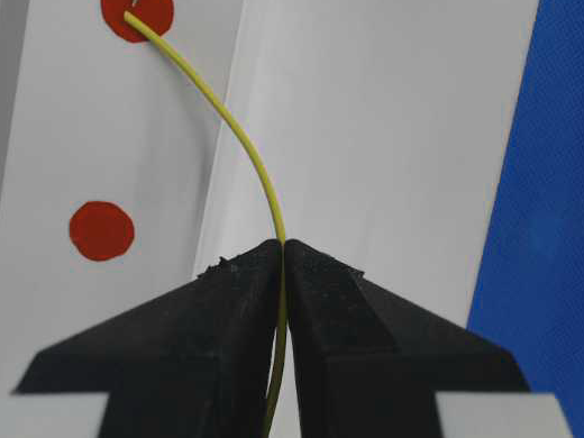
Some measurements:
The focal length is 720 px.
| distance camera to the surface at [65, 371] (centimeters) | 7.3 |
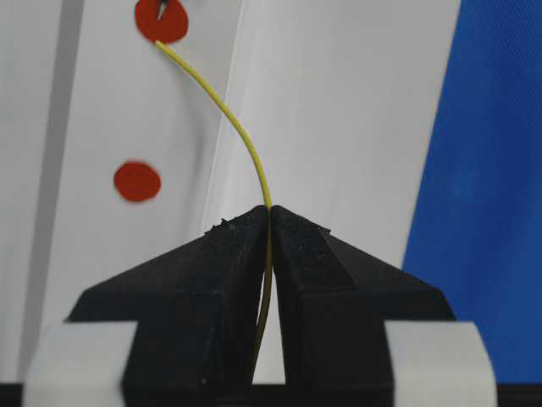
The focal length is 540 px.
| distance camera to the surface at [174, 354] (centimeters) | 6.5 |
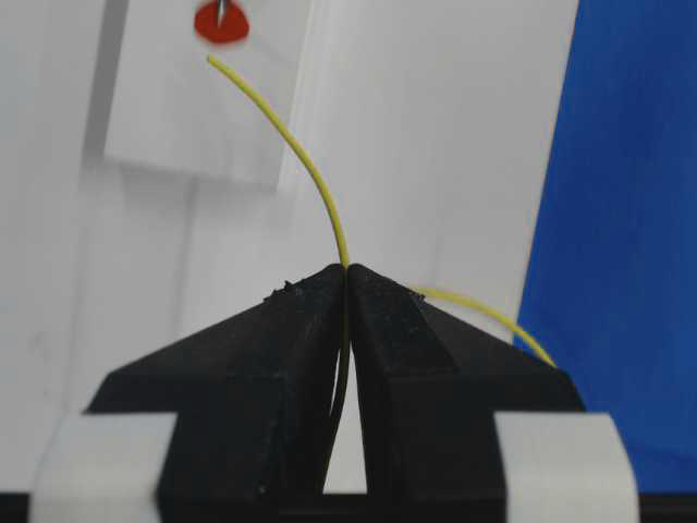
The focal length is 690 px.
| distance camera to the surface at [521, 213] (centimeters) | 24.4 |
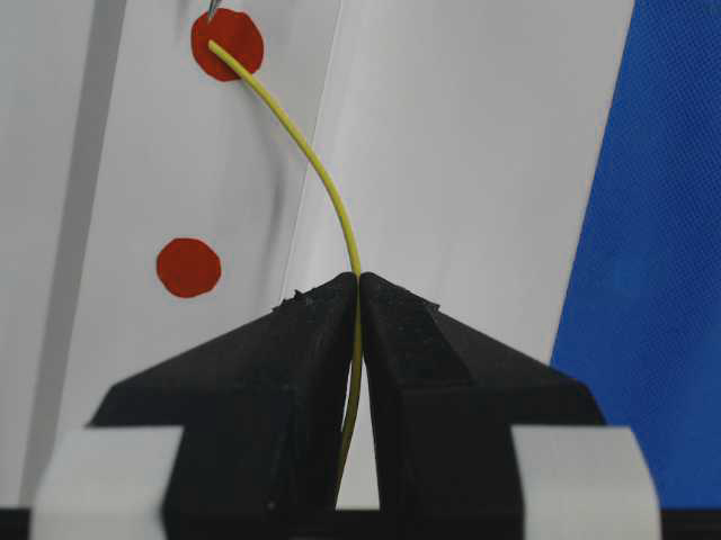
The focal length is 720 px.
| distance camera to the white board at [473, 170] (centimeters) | 21.9 |
